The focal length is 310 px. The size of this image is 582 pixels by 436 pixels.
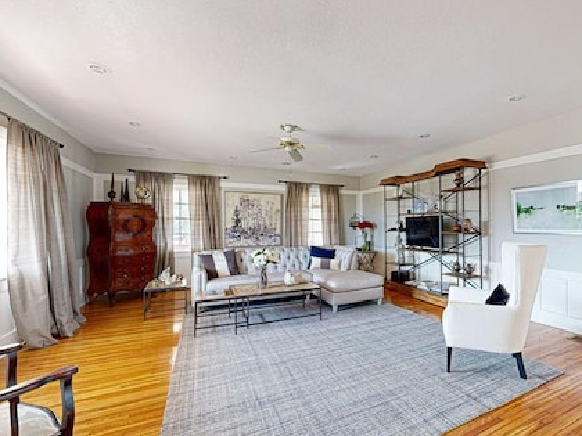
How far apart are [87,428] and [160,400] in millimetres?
409

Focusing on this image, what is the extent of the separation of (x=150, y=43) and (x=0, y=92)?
194 centimetres

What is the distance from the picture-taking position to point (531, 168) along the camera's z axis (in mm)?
3446

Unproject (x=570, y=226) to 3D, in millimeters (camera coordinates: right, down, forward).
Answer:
(3241, 93, 2997)

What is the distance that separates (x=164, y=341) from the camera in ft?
12.0

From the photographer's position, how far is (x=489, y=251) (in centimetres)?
403

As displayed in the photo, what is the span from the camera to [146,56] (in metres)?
2.64

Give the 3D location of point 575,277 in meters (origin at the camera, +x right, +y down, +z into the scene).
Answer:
(3.28, 0.69, 2.95)

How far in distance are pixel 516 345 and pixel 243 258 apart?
13.5 feet

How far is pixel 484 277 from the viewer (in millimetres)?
4130

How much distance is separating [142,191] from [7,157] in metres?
2.30

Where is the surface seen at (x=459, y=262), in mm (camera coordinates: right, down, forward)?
(2814, 737, 4624)

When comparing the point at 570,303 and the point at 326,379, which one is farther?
the point at 570,303

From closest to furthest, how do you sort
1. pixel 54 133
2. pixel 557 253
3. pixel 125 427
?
pixel 125 427 → pixel 557 253 → pixel 54 133

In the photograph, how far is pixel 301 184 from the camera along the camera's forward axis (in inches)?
278

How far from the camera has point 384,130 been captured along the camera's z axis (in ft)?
13.4

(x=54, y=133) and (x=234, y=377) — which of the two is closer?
(x=234, y=377)

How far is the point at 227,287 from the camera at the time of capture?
4540 mm

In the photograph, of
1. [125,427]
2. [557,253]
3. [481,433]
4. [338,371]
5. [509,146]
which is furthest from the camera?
[509,146]

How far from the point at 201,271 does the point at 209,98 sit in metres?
2.42

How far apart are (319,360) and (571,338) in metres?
2.77

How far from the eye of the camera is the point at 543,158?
3299 mm
